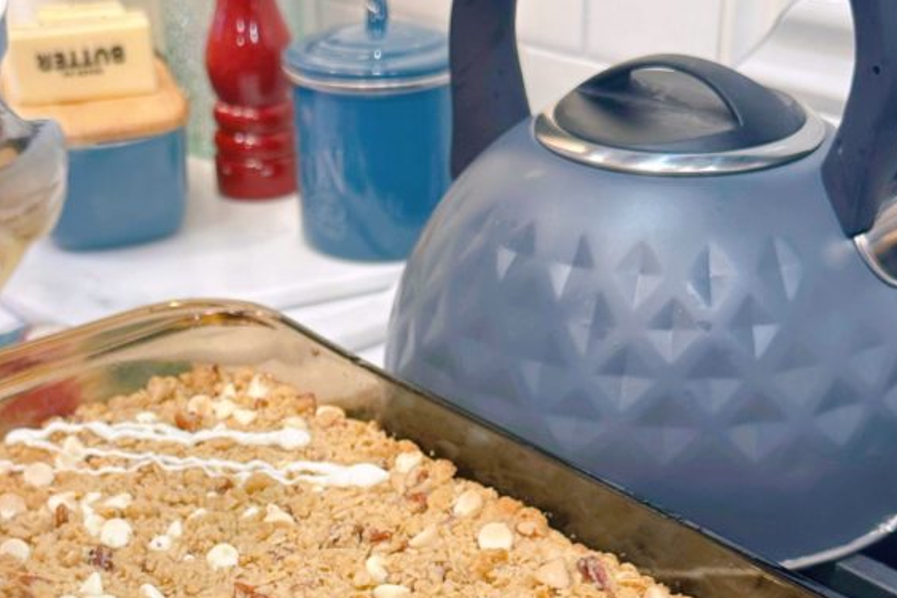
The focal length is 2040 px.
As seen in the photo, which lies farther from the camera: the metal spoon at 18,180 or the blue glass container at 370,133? blue glass container
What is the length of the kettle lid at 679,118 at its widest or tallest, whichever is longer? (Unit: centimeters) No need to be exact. 10
